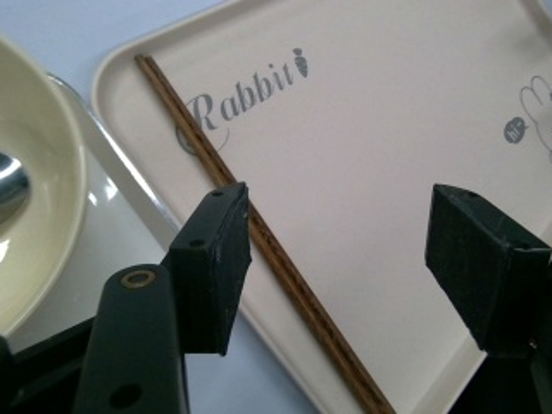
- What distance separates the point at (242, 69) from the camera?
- about 22.4 centimeters
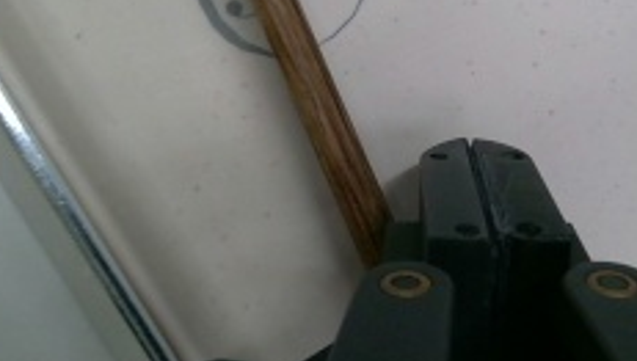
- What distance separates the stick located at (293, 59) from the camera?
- about 9.8 centimeters
